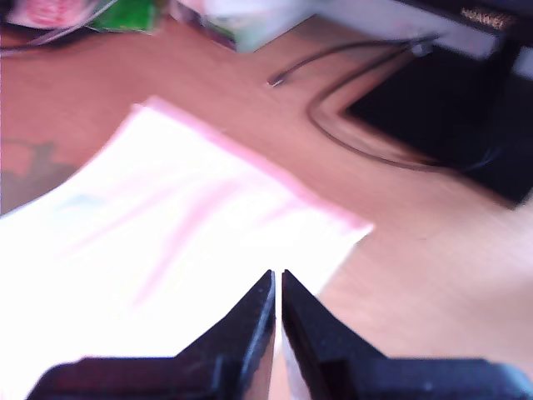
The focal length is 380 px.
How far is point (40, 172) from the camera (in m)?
0.355
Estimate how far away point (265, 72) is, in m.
0.447
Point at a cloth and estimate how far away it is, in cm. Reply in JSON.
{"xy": [122, 262], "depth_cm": 28.9}
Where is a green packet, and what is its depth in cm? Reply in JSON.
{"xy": [127, 14], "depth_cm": 51.2}
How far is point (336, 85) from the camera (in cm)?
42.5
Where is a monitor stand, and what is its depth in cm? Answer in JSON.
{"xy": [461, 108], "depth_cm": 37.4}
